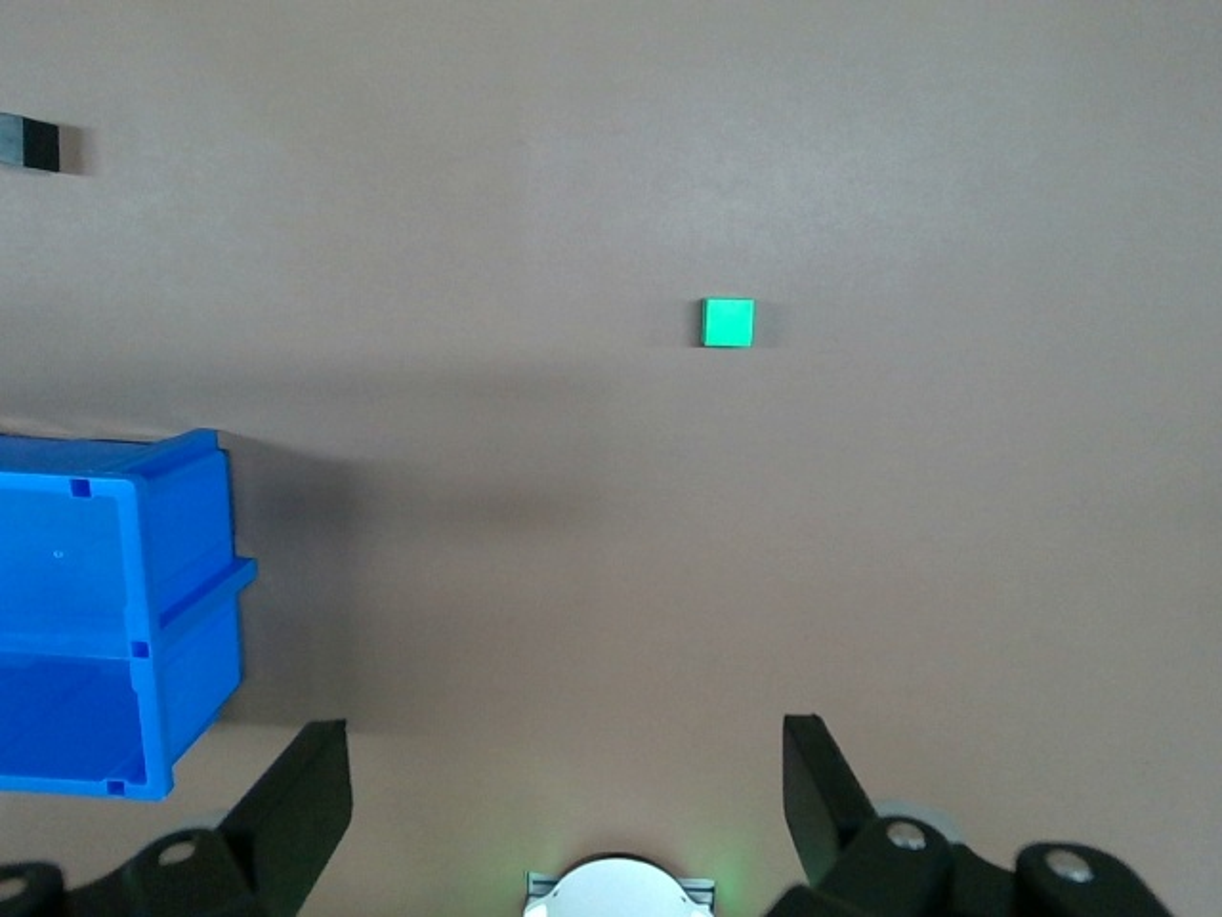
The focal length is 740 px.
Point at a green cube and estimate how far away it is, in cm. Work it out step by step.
Location: (728, 316)
Opposite edges: (703, 322), (753, 322)
Size in pixels = 753 - 703 = 50 px
Physical size: about 3.7 cm
Depth = focal length * physical size / size in pixels = 740 * 3.7 / 50 = 54.8 cm
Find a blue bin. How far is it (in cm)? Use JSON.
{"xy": [142, 640], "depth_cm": 51.0}
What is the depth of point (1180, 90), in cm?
53.0
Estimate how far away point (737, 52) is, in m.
0.535
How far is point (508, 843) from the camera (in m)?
0.726
